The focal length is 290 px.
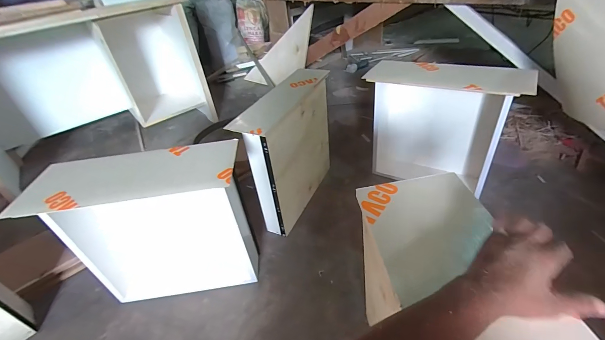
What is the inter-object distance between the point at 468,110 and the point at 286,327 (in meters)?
0.995

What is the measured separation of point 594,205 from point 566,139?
448 mm

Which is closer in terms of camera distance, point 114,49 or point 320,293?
point 320,293

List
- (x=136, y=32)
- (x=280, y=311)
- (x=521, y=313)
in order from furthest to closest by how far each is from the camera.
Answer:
1. (x=136, y=32)
2. (x=280, y=311)
3. (x=521, y=313)

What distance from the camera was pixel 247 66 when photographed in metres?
2.637

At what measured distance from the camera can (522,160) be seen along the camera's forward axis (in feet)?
4.331

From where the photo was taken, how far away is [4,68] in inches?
61.58

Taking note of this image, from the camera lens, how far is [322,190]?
49.34 inches

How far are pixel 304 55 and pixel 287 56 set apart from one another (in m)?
0.162

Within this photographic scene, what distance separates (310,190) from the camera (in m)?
1.232

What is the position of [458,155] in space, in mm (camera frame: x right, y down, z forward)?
(640, -61, 1184)

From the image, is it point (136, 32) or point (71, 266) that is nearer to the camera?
point (71, 266)

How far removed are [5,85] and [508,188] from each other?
8.927 ft

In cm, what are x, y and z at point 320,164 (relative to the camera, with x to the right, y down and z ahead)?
(8.4, -2.6, 130.2)

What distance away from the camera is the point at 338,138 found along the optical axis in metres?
1.675

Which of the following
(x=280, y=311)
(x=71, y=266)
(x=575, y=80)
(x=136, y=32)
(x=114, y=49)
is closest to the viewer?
(x=280, y=311)

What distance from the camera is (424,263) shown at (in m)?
0.426

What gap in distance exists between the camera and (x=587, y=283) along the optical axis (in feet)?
2.758

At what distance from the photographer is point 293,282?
0.942 m

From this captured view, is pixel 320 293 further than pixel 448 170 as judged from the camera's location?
No

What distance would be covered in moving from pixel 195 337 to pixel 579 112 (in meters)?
1.418

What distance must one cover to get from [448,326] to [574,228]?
1046mm

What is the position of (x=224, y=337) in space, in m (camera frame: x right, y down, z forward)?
(-0.227, 0.490, 0.841)
